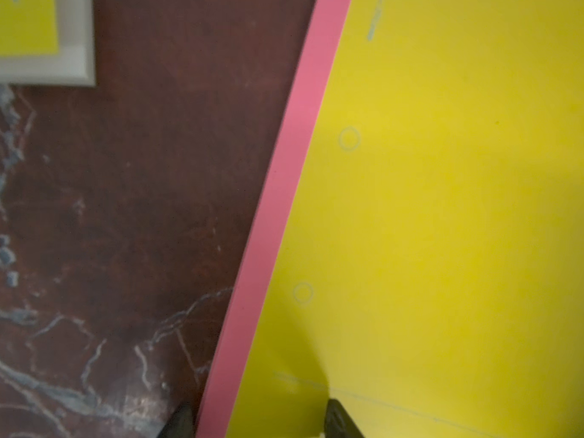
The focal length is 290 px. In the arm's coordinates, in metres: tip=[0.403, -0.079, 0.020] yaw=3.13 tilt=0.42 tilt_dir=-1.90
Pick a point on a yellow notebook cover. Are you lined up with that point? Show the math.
Yellow notebook cover: at (7, 15)
Going straight down, the gripper lands at: (256, 407)
Error right in the image ~ -0.063 m
Error up in the image ~ 0.106 m
Image right, in the arm's axes = (cos(yaw), sin(yaw)) = (cos(3.13), sin(3.13)) = (-1.000, 0.012)
Image up, in the arm's axes = (-sin(yaw), cos(yaw)) = (-0.012, -1.000)
Move = error right * image right + error up * image up = -0.063 * (-1.000, 0.012) + 0.106 * (-0.012, -1.000) = (0.062, -0.107) m
New position = tip + move = (0.403, -0.079) + (0.062, -0.107) = (0.465, -0.186) m
Length of the move = sqrt(0.062**2 + (-0.107)**2) = 0.124 m
Lined up (within 0.02 m)? 0.124 >= 0.02, so no
